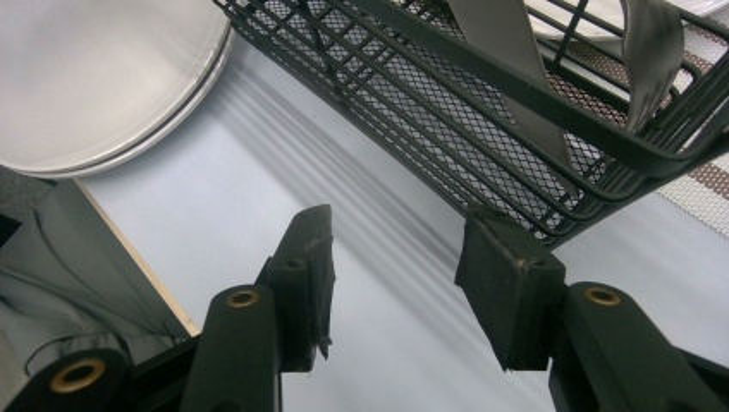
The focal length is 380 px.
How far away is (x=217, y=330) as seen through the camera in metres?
0.06

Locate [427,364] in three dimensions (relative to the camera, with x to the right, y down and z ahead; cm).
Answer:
(2.9, 7.2, 17.0)

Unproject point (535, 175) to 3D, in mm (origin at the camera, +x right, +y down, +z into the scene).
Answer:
(82, -15, 179)

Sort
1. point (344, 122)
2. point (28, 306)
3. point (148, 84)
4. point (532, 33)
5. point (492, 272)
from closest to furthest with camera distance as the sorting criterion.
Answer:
point (492, 272), point (532, 33), point (344, 122), point (148, 84), point (28, 306)

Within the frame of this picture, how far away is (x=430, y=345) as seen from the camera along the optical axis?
0.563ft

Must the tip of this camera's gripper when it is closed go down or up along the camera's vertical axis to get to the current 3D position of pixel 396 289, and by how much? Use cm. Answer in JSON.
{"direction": "down", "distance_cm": 3.3}

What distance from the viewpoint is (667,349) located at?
0.175ft

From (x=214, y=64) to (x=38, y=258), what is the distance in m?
0.23

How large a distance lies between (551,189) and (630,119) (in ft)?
0.18

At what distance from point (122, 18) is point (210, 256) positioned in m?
0.19

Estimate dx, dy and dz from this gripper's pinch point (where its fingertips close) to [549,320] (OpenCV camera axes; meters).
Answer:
(0.027, 0.015, -0.041)

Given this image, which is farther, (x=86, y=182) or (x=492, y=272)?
(x=86, y=182)

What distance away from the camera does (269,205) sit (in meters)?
0.21

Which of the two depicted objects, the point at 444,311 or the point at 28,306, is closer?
the point at 444,311

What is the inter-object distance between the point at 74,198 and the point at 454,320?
32.7 centimetres

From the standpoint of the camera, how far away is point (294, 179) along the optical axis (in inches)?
8.20

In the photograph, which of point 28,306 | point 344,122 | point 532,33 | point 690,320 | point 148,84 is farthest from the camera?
point 28,306

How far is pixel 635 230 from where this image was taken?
169 millimetres

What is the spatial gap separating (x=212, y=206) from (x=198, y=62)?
0.277 ft

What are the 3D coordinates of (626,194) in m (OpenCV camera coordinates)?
(0.053, -0.002, 0.075)

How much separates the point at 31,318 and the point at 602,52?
0.38 m

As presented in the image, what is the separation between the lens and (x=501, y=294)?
3.10 inches

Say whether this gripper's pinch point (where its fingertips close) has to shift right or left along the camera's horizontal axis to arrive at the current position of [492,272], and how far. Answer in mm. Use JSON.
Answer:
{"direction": "right", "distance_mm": 20}

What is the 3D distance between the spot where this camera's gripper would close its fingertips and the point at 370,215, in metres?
0.08

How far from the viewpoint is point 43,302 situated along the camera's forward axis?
267 mm

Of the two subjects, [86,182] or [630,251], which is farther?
[86,182]

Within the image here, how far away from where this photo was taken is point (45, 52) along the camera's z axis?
0.26 meters
